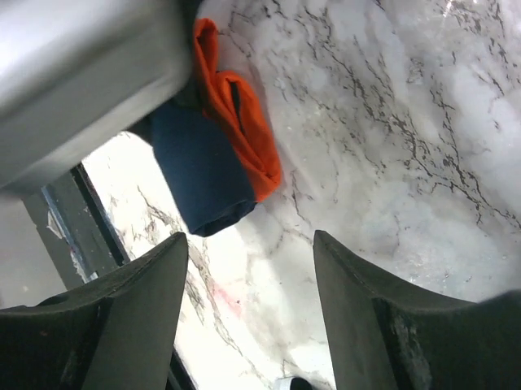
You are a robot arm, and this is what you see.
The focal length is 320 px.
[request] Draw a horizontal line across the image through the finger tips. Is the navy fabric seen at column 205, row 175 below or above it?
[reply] The navy fabric seen at column 205, row 175 appears above the finger tips in the image.
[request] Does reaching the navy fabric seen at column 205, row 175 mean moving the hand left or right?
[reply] Hmm, left.
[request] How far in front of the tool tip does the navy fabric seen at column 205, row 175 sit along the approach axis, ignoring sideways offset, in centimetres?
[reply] Estimated 2.9 cm.
